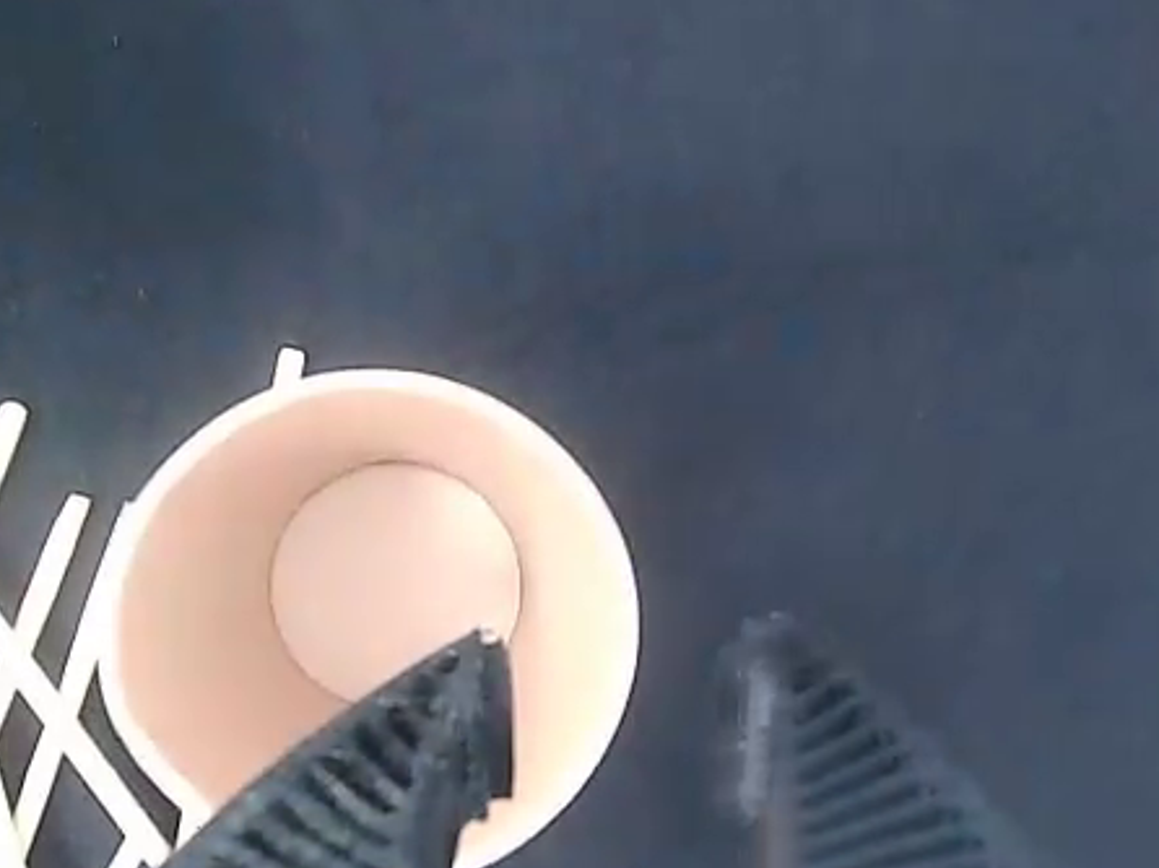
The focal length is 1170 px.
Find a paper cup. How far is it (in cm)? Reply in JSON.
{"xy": [352, 518], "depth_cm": 26.7}
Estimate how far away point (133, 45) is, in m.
0.265
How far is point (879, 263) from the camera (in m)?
0.286
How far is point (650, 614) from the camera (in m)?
0.281
